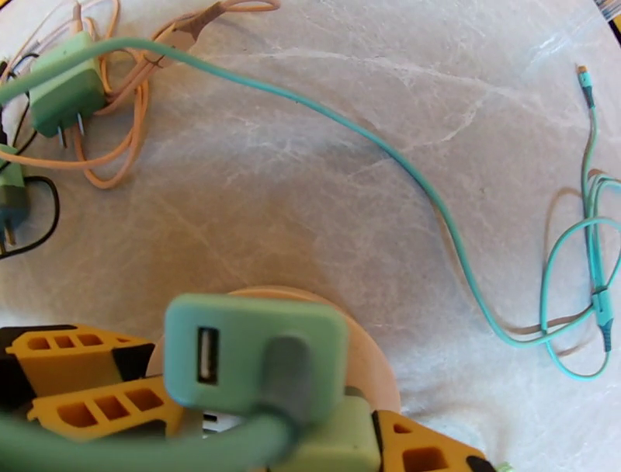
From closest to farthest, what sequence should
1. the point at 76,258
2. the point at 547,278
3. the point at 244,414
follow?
the point at 244,414
the point at 76,258
the point at 547,278

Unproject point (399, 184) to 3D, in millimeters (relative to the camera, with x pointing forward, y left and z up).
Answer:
(144, -36, 32)

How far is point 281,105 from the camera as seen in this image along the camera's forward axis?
0.140 meters

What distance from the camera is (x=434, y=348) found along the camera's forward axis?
5.67 inches

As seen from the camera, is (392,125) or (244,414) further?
(392,125)

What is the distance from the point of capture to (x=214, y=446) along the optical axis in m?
0.061

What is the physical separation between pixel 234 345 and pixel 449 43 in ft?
0.631

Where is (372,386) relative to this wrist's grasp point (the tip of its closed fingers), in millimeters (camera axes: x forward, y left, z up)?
(25, -18, -1)

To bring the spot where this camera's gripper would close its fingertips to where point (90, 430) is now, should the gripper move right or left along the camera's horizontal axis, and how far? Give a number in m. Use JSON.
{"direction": "left", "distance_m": 0.054}

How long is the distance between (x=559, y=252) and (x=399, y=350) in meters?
0.115

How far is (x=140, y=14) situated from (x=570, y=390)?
0.374 m

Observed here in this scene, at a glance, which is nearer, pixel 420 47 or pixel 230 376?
pixel 230 376

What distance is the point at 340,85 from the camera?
143 millimetres

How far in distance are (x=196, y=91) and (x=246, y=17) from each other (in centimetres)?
5.5

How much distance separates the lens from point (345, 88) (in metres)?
0.143

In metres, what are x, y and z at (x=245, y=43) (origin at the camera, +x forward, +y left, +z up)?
(0.139, 0.039, 0.110)

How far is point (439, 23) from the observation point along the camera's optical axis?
150 millimetres

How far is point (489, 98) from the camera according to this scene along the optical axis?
0.151 metres

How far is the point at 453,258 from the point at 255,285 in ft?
0.300

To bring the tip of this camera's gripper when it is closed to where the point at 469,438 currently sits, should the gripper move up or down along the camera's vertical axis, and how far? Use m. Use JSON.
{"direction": "down", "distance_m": 0.053}

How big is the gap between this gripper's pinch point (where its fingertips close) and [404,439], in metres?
0.027

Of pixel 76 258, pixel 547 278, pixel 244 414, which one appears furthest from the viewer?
pixel 547 278

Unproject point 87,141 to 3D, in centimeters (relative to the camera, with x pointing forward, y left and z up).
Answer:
(13.0, 12.4, 6.0)

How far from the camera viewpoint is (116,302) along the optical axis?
5.16 inches

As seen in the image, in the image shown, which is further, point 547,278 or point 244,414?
point 547,278

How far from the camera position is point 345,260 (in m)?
0.141

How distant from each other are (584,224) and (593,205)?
0.037 metres
